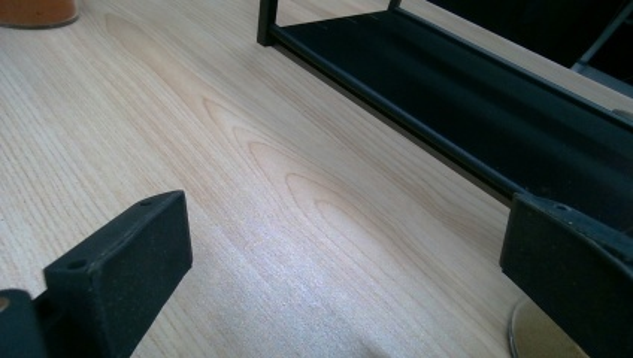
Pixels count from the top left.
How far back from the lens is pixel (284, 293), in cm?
roughly 17.0 centimetres
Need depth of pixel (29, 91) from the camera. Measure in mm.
roughly 230 millimetres
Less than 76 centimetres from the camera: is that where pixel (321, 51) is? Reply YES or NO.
YES
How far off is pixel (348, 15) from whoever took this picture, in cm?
roughly 48.1 centimetres
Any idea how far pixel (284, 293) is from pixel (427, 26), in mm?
roughly 456 millimetres
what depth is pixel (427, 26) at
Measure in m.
roughly 0.475 metres
